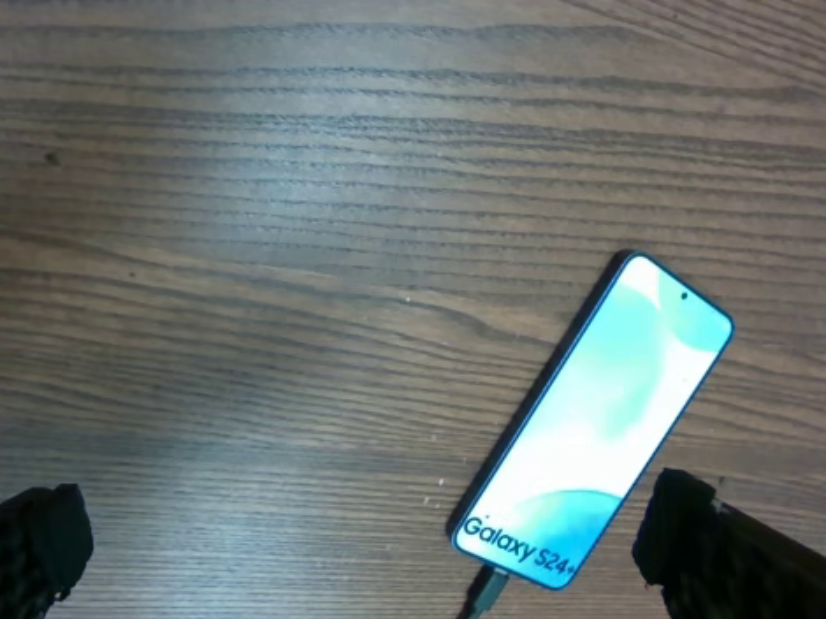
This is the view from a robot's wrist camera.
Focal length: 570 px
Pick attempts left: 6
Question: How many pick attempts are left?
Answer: There are 6 pick attempts left.

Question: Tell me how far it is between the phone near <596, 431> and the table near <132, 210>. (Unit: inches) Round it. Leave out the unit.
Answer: 9

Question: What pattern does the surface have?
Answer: Streaky wood grain

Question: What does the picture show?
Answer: A phone-shaped device with a bright screen and a cable at one end lies on a dark wooden surface, with black gripper fingers at the lower edges.

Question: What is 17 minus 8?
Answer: Nine

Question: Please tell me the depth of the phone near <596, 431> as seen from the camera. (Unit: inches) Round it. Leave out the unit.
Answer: 10

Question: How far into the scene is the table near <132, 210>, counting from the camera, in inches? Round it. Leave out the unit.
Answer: 8

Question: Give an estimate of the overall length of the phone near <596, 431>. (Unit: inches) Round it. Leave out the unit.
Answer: 6

